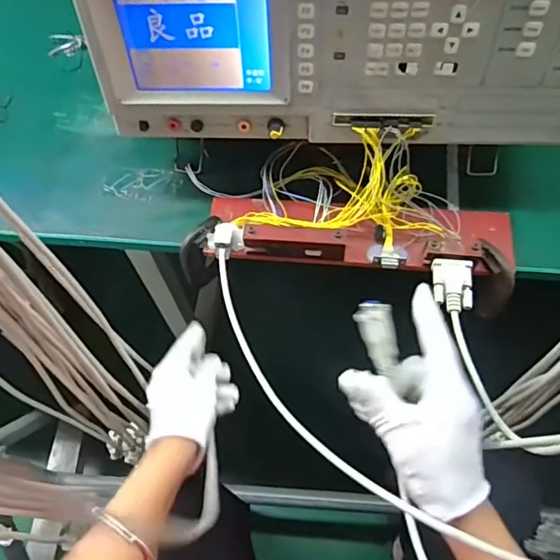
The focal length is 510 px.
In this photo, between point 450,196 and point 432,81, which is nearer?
point 432,81

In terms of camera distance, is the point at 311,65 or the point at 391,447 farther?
the point at 311,65

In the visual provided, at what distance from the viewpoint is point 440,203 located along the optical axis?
524mm

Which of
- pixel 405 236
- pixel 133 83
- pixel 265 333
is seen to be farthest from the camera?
pixel 265 333

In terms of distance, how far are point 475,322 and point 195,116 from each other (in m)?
0.34

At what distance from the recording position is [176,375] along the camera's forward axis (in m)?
0.50

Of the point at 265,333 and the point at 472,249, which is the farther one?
the point at 265,333

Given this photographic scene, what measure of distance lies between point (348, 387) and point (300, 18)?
278 mm

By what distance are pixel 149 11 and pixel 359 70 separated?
17.3 centimetres

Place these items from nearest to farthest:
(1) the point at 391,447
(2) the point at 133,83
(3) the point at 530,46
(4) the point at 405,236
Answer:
(1) the point at 391,447 < (3) the point at 530,46 < (2) the point at 133,83 < (4) the point at 405,236

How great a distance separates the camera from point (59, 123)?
618mm

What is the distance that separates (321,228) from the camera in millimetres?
476

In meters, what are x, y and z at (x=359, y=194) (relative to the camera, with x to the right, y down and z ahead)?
(0.075, -0.080, 0.484)

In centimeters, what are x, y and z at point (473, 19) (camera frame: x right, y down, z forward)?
(14.4, -19.4, 38.9)

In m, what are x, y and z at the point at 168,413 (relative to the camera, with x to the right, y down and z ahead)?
(-0.103, 0.124, 0.470)

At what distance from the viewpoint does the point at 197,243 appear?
0.51 metres

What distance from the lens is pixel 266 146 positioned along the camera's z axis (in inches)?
21.56

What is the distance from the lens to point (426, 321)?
0.37 m

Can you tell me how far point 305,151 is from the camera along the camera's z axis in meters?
0.55

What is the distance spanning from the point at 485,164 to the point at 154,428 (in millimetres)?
427

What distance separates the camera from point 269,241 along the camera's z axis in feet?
1.58

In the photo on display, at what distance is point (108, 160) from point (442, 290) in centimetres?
38.8

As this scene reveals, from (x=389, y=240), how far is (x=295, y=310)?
0.598 ft
